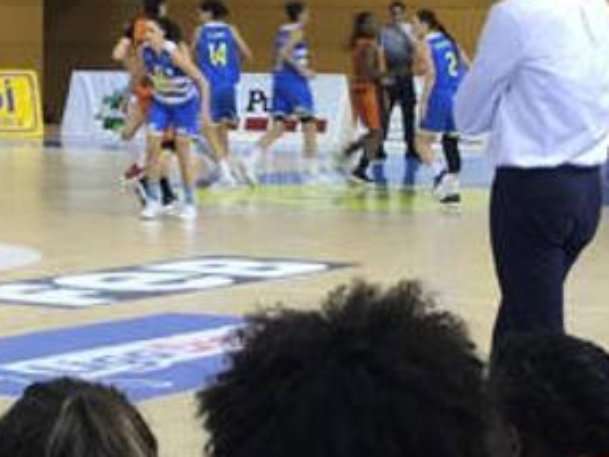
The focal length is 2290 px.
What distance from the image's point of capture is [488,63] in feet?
23.6

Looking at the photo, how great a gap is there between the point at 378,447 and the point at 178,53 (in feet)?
50.8

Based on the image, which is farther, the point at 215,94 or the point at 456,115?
the point at 215,94

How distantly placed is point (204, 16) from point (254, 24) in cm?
1380

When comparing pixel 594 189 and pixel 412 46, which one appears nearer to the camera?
pixel 594 189

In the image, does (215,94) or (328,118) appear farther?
(328,118)

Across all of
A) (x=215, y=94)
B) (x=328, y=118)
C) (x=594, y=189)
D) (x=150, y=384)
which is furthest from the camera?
(x=328, y=118)

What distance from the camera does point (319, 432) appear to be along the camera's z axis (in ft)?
9.21

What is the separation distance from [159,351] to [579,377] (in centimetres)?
706

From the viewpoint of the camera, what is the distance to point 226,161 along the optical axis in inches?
887

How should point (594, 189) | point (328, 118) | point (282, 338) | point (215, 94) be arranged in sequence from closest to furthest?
point (282, 338) → point (594, 189) → point (215, 94) → point (328, 118)

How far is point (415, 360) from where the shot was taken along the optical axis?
285 cm

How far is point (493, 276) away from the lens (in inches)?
543

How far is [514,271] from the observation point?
284 inches

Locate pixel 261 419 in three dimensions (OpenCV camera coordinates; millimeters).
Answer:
(-54, 236, 2850)

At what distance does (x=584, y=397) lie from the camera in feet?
11.4

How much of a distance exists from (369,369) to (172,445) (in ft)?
17.9

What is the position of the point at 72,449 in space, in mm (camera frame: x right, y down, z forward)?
(-246, 235, 2429)

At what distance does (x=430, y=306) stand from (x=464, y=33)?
30288mm

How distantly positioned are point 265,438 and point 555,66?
4.49 metres

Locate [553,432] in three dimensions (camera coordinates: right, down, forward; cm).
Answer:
(37, 31, 348)

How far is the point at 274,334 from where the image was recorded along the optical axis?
290 centimetres

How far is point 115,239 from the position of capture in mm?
15978
